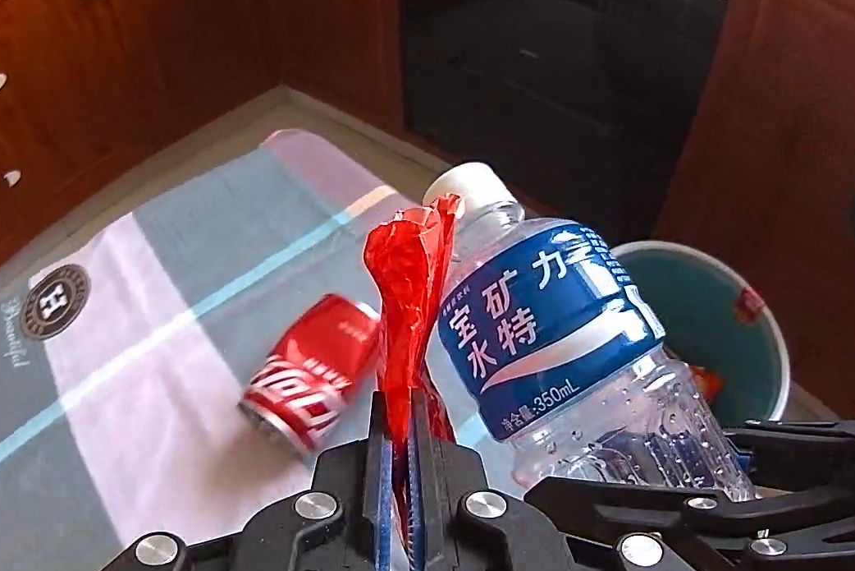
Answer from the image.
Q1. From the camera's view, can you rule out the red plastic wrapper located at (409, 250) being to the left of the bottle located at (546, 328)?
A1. No.

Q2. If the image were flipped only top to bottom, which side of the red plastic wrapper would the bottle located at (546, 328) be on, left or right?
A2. Right.

